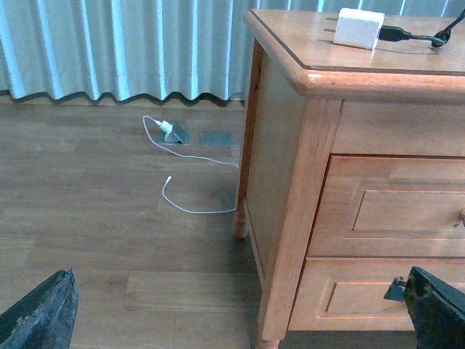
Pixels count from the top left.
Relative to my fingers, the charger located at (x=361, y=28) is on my right.
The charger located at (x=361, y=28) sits 17.5 in from the camera.
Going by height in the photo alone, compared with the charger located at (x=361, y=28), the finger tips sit lower.
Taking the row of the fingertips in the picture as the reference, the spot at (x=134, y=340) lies below it.
